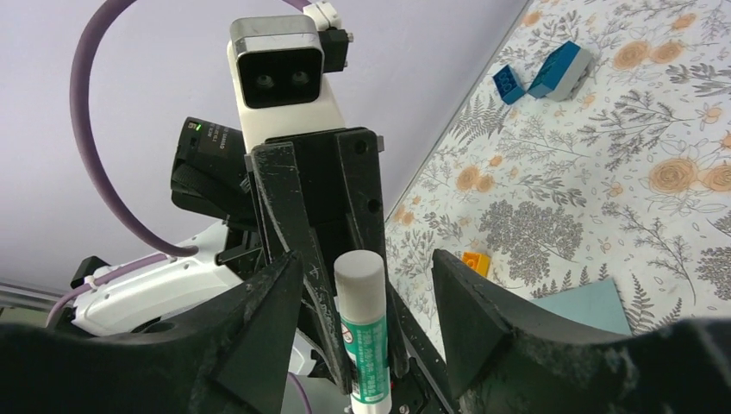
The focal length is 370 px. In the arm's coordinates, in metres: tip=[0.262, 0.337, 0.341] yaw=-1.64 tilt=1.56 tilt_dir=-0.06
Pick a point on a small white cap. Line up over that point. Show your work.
Small white cap: pixel (359, 265)
Spot straight below the gripper: (367, 257)
Offset right in the picture ≈ 0.000 m
Offset up in the picture ≈ -0.005 m
Picture right, in the arm's axes = (cos(yaw), sin(yaw)) = (cos(-1.64), sin(-1.64)) = (-0.069, -0.998)
Picture up, in the arm's axes = (-sin(yaw), cos(yaw)) = (0.998, -0.069)
Move = offset right × picture right + offset up × picture up = 0.000 × (-0.069, -0.998) + (-0.005) × (0.998, -0.069) = (-0.005, 0.000) m
Target = tip + move = (0.262, 0.337) + (-0.005, 0.000) = (0.257, 0.337) m
Distance to move = √((-0.005)² + 0.000²) = 0.005 m
Lined up before moving (within 0.02 m)? 0.005 < 0.02, so yes
